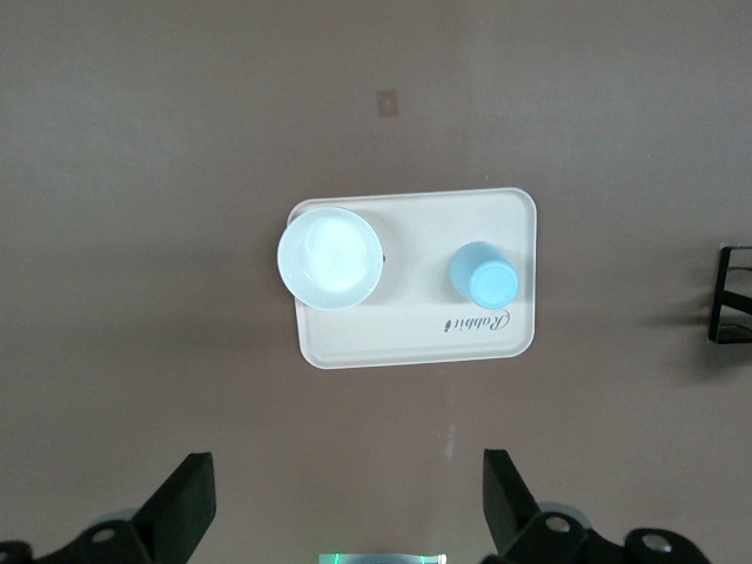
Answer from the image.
Question: Check whether the width of the white bowl seen at (330, 259) is under 30 cm.
Answer: Yes.

